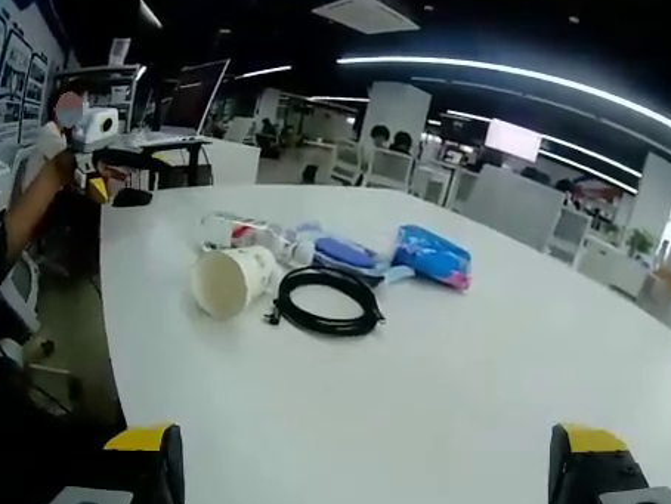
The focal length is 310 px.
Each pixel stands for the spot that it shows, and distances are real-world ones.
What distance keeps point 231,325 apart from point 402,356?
0.179 meters

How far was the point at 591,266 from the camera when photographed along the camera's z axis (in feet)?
7.701

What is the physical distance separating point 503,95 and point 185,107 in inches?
187.69

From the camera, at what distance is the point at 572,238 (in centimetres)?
190.6

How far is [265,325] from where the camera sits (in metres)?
0.308

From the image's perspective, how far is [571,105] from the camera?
3228 millimetres

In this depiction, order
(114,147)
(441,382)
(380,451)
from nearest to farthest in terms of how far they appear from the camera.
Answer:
1. (380,451)
2. (441,382)
3. (114,147)

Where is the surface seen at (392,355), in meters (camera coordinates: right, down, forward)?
(0.059, 0.106, 0.305)

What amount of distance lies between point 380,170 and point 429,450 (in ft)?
10.535

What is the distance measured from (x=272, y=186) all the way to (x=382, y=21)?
3.368m

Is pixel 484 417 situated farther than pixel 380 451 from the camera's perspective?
Yes

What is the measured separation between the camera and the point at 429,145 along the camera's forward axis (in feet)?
14.739

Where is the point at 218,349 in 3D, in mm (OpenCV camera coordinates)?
(-108, 87, 261)

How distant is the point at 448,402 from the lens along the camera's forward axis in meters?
0.250

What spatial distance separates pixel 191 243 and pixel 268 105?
5.275 metres

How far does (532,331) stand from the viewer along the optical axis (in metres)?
0.414

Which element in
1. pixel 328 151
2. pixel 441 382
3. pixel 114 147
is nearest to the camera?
pixel 441 382

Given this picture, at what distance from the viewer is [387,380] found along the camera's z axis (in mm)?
267

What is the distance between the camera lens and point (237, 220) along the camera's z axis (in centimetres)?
44.9

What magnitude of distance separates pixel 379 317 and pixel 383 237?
337 millimetres

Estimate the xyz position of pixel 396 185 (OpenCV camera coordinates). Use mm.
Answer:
(630, -700, 3156)

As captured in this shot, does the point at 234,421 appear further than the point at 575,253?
No
